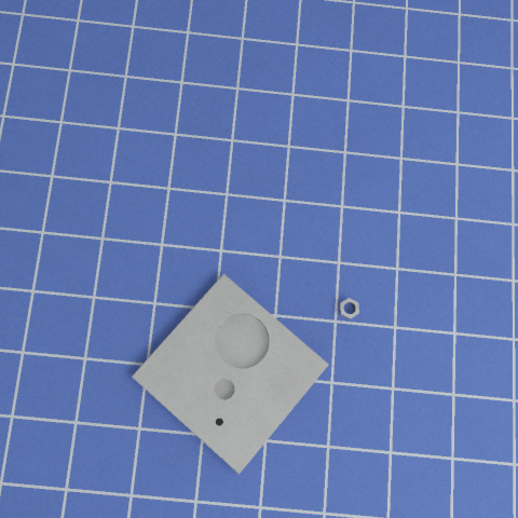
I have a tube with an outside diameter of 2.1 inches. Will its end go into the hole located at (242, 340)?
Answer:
no
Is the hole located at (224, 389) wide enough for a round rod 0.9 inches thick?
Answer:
no
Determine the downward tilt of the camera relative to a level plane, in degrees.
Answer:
76
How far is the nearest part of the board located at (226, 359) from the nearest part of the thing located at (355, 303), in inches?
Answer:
1.3
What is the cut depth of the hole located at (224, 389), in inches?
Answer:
0.2
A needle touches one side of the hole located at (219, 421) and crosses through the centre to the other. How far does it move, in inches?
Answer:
0.2
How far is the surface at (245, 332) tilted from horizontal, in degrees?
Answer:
0
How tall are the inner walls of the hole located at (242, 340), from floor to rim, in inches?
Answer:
0.2
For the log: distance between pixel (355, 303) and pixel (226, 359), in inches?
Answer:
3.8
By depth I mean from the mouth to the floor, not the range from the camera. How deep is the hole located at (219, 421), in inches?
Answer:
0.4
